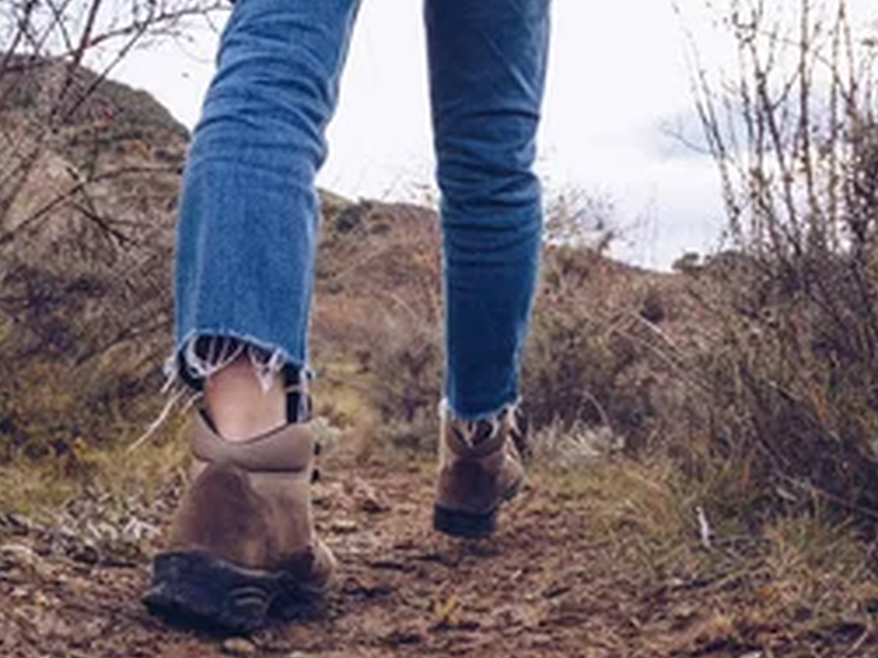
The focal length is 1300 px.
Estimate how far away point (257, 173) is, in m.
0.94
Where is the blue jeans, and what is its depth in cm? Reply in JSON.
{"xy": [302, 96], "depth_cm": 97.2}
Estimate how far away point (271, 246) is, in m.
0.93
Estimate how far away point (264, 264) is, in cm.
92.6
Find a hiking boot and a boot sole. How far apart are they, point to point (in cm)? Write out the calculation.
Hiking boot: at (243, 533), depth ≈ 93.8 cm
Boot sole: at (222, 593), depth ≈ 92.8 cm
Difference in the image plane ≈ 4.3 cm
Depth difference = 93.8 - 92.8 = 1.0 cm
Straight-line distance = √(difference in the image plane² + depth difference²) = √(4.3² + 1.0²) = 4.4 cm
